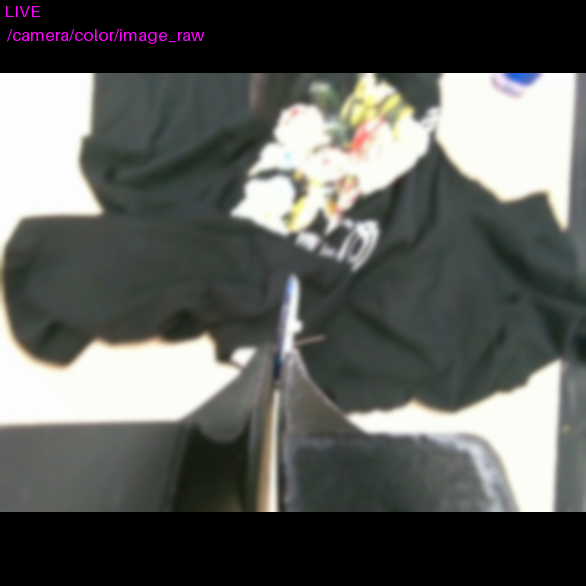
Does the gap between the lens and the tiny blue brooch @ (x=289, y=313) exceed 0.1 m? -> Yes.
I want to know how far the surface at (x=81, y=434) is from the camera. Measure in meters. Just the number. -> 0.033
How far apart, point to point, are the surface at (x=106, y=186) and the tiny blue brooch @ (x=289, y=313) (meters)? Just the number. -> 0.264
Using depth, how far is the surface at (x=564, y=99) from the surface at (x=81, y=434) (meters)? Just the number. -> 0.593
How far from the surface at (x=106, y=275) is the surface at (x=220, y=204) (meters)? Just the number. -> 0.118
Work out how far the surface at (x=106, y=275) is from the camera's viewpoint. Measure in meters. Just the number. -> 0.299
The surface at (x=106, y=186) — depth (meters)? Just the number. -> 0.320
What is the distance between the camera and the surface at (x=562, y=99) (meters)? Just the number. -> 0.437
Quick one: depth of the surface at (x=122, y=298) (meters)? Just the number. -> 0.293
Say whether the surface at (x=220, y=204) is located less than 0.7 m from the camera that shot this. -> Yes.
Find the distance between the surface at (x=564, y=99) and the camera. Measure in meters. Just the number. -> 0.438
